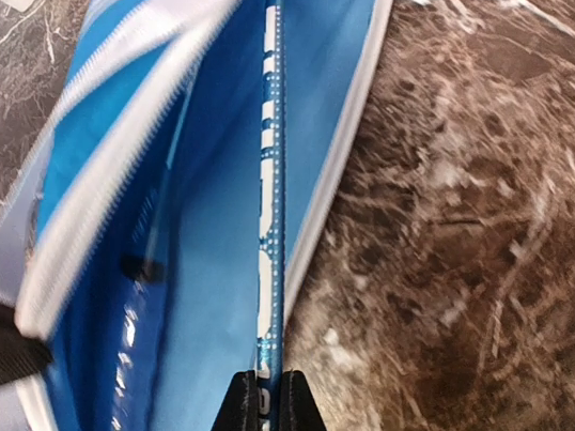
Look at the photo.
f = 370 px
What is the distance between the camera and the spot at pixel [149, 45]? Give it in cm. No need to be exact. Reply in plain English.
The spot at pixel [149, 45] has a depth from the camera of 9 centimetres.
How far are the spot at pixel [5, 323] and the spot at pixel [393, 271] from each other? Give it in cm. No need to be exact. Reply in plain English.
The distance of the spot at pixel [5, 323] from the spot at pixel [393, 271] is about 13 centimetres.
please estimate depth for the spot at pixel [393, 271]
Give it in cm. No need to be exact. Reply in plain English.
The camera sees the spot at pixel [393, 271] at a depth of 13 centimetres.
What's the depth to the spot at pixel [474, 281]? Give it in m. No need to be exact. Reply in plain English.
The z-distance from the camera to the spot at pixel [474, 281] is 0.12 metres.
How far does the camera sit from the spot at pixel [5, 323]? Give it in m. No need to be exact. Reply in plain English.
The camera is separated from the spot at pixel [5, 323] by 0.08 metres.
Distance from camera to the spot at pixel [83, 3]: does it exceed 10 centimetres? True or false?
true
